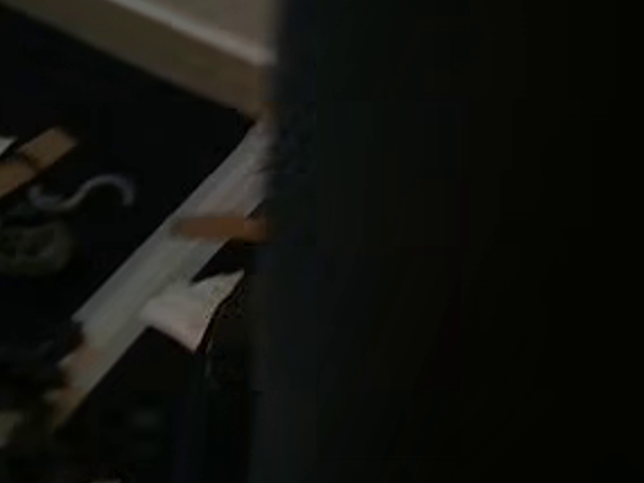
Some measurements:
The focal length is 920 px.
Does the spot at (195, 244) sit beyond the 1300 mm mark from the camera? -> No.
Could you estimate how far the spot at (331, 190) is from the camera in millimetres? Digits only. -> 51
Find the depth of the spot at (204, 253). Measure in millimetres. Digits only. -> 930
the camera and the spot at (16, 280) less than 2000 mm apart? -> Yes.
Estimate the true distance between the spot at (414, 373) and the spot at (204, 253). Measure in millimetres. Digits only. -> 887
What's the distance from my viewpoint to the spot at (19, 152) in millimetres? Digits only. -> 996
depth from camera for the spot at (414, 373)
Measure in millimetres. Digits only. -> 51
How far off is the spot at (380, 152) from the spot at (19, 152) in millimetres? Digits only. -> 1010
